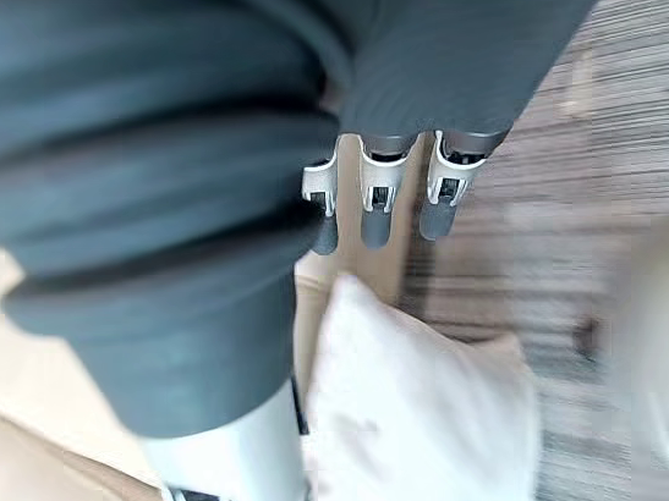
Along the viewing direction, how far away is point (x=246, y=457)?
6.6 cm

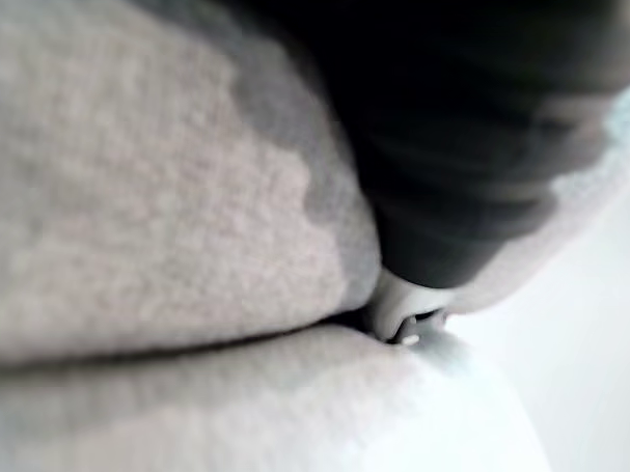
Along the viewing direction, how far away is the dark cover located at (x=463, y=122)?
5.3 cm

